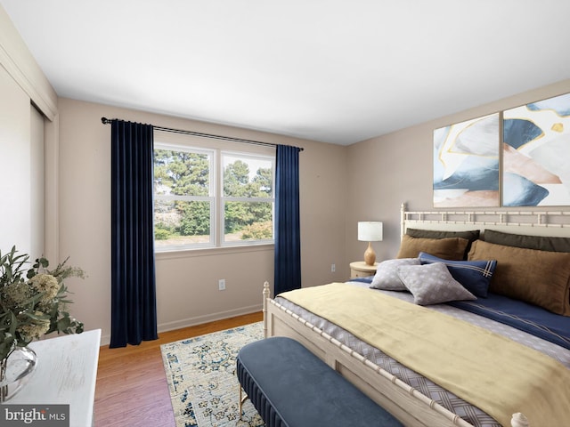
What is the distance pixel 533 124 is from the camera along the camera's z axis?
95.1 inches

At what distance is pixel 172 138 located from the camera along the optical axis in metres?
3.10

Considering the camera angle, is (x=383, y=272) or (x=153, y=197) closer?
(x=383, y=272)

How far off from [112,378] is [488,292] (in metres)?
3.12

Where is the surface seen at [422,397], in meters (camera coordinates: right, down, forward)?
(0.52, 0.70, 1.03)

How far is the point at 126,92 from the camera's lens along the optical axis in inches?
98.3

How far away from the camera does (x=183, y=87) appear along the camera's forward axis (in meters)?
2.40

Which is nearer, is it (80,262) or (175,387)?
(175,387)

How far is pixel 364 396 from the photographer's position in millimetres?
1273

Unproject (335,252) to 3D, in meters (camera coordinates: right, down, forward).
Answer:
(0.80, 0.62, 4.35)

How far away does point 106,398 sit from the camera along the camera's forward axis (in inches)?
78.2

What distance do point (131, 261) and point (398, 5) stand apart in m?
3.02

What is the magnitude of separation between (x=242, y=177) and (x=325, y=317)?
2.36 metres

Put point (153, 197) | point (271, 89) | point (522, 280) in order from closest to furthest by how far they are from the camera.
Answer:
point (522, 280) < point (271, 89) < point (153, 197)

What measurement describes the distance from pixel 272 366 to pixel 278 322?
0.63 meters

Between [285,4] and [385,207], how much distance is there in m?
2.90

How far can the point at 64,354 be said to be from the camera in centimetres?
118

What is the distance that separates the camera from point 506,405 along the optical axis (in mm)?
990

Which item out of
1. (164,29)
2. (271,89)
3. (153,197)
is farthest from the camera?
(153,197)

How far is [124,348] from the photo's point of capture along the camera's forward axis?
2715mm

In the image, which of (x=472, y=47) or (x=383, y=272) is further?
(x=383, y=272)

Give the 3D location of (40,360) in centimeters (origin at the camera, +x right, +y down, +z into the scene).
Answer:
(-102, 61, 113)

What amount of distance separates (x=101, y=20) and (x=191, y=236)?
2.23 metres
